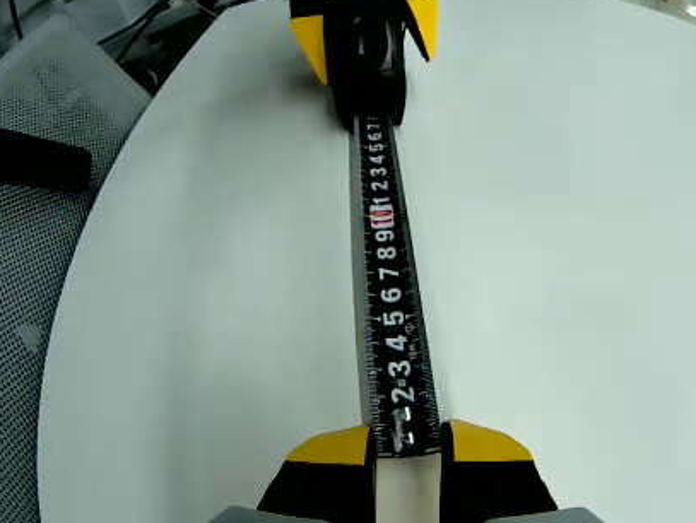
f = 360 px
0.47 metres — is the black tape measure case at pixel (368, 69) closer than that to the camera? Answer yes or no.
Yes

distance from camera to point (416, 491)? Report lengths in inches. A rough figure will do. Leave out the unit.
5

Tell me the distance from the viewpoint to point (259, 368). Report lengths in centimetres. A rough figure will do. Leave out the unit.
15

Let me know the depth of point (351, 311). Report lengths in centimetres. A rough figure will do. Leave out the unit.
16

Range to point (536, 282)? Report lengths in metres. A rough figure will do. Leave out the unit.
0.15

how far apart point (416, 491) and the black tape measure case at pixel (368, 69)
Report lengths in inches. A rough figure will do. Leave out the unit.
8

